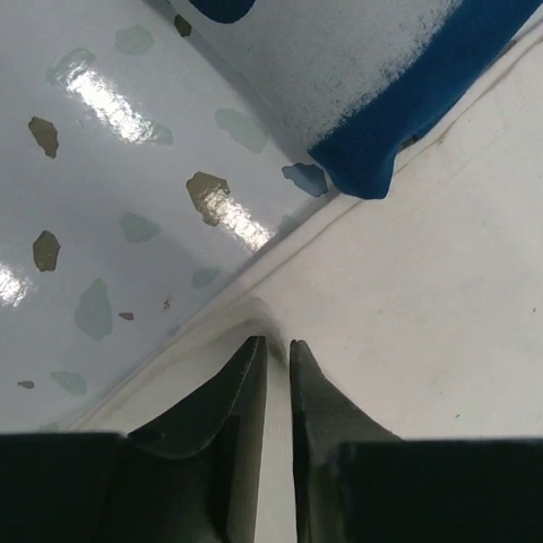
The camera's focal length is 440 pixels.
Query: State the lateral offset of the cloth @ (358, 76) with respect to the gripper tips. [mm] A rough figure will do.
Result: right 25 millimetres
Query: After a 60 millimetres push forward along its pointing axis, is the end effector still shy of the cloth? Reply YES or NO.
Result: NO
